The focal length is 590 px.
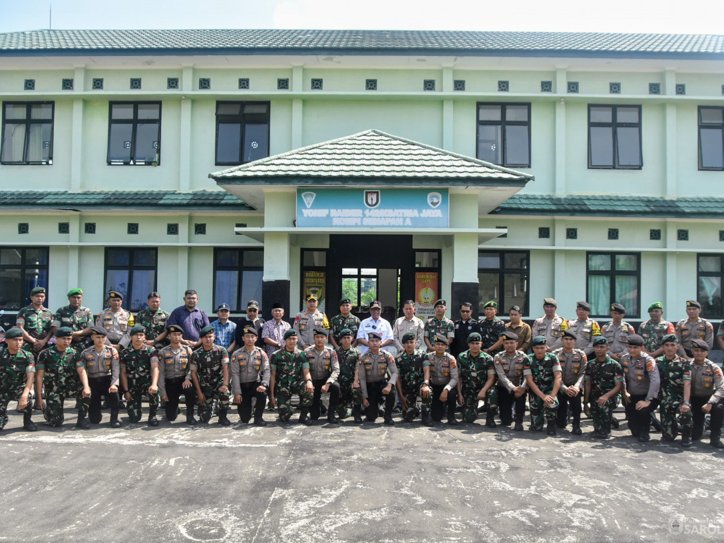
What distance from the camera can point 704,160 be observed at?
1455cm

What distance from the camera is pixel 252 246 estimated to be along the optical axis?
14247 mm

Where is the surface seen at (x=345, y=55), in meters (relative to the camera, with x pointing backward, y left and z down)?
(-14.36, 0.41, -5.28)

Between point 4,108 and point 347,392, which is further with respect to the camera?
point 4,108

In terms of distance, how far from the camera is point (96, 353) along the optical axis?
8.40m

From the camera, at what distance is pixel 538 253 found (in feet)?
46.6

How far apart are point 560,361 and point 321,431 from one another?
11.8 feet

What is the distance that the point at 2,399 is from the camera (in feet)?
25.7

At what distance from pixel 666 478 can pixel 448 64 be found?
36.9 ft

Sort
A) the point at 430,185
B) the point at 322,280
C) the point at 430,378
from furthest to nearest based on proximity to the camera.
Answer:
the point at 322,280, the point at 430,185, the point at 430,378

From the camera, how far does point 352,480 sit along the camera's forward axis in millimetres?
5763

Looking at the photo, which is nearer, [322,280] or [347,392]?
[347,392]

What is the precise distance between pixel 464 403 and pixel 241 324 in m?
3.74

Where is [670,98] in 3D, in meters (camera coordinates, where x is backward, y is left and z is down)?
(-14.20, -7.49, -4.21)

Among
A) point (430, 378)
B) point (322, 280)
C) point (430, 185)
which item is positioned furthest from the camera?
point (322, 280)

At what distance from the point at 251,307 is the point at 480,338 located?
366 centimetres

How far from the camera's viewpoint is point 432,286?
1375 cm

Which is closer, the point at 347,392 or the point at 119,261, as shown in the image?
the point at 347,392

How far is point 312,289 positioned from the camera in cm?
1383

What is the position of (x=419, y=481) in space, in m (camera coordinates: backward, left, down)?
(-5.76, -0.56, 2.06)

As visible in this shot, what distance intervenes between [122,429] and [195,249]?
23.1ft

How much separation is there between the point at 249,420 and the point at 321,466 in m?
2.60

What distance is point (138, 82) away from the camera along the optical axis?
14.9m
